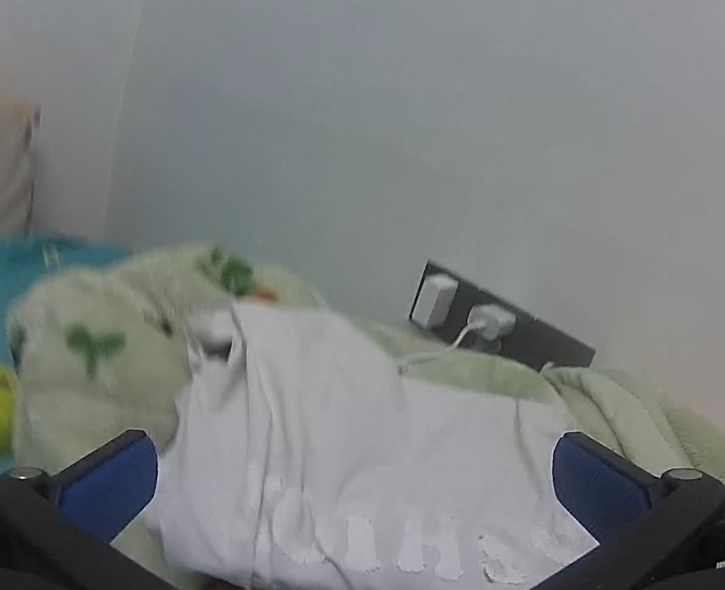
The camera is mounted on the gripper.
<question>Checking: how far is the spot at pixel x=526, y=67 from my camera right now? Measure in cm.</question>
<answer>About 64.1 cm.</answer>
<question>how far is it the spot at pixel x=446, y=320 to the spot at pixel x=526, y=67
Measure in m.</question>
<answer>About 0.316 m.</answer>
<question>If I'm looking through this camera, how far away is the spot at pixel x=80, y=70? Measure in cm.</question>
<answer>About 122.7 cm.</answer>
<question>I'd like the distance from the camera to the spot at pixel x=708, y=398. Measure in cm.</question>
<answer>About 52.1 cm.</answer>
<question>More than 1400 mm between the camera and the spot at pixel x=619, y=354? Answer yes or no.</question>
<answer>No.</answer>
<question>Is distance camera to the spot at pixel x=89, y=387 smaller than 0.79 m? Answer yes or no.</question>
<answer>Yes.</answer>
